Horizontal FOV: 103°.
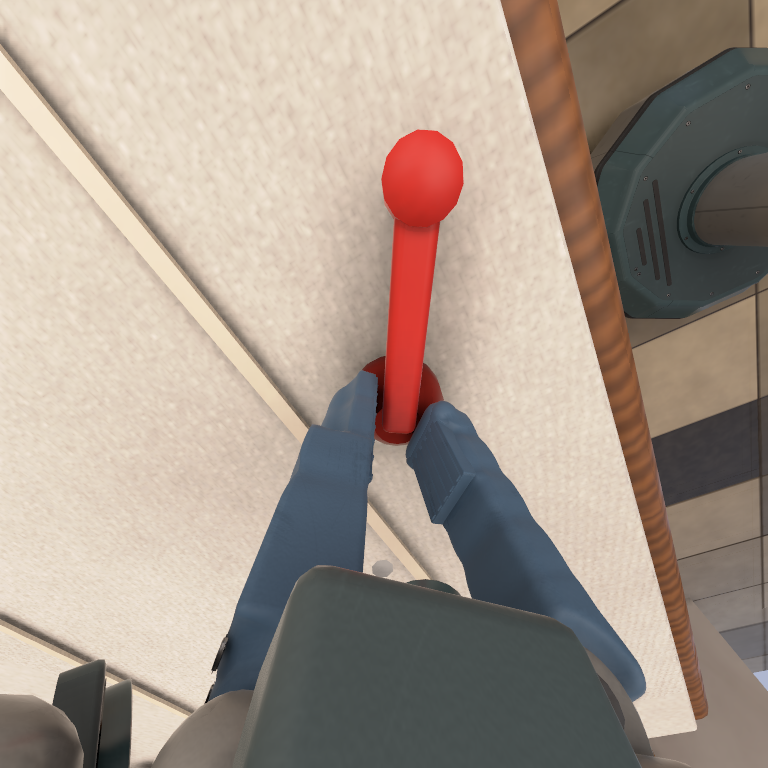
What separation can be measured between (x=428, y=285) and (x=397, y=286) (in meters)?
0.011

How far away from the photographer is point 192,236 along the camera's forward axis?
5.52 inches

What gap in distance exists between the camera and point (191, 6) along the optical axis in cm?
10.7

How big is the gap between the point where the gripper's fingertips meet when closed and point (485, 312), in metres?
0.076

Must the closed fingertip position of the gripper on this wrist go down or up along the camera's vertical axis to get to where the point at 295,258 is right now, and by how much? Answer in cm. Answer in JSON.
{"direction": "up", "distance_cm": 7.0}

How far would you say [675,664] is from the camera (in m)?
0.318

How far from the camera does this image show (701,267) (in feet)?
2.297

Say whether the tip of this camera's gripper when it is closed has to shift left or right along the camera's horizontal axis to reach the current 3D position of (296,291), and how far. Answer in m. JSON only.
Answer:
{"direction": "left", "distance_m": 0.036}

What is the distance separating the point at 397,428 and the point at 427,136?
106 millimetres

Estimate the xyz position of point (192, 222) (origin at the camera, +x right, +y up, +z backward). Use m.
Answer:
(-0.088, 0.074, -0.138)

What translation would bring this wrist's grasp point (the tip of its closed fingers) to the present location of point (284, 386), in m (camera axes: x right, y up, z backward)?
(-0.050, 0.008, -0.024)

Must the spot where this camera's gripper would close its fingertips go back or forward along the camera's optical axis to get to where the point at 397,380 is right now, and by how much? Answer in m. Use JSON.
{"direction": "back", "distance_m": 0.022}

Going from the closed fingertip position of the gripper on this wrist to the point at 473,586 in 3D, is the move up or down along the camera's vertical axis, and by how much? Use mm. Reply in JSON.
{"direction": "down", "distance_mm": 54}

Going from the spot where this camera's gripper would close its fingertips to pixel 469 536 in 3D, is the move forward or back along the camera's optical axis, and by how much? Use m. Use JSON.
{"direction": "back", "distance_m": 0.049}

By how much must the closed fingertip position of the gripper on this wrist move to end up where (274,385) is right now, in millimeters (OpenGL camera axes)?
(-54, 9, -18)

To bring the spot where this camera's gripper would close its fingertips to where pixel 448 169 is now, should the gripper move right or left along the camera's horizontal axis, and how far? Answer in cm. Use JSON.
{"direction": "right", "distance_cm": 2.7}

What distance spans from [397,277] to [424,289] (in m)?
0.011

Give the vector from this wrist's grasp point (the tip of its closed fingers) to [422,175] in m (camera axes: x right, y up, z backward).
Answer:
(0.019, 0.072, 0.059)

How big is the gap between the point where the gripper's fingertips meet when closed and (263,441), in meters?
0.086

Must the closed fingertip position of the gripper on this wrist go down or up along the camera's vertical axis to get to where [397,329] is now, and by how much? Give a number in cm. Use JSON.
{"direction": "up", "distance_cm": 3.1}
